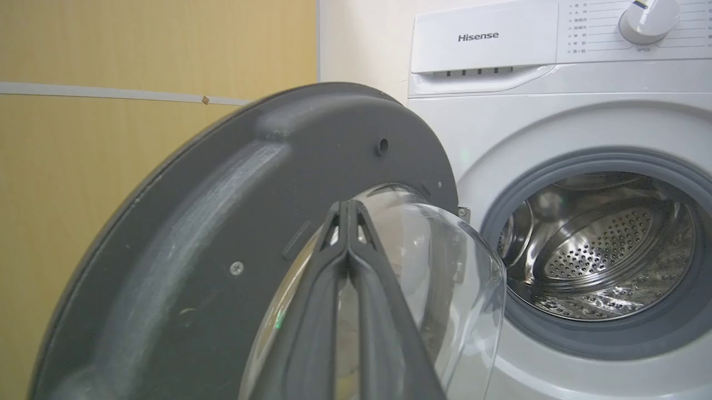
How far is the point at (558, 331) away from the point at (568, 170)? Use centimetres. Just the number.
27.8

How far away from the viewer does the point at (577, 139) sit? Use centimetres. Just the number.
36.4

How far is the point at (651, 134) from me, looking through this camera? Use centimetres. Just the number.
32.9

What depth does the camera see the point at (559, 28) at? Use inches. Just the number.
12.9

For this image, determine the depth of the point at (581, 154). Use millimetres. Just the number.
367

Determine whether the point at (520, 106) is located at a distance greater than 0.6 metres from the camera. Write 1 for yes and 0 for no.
0

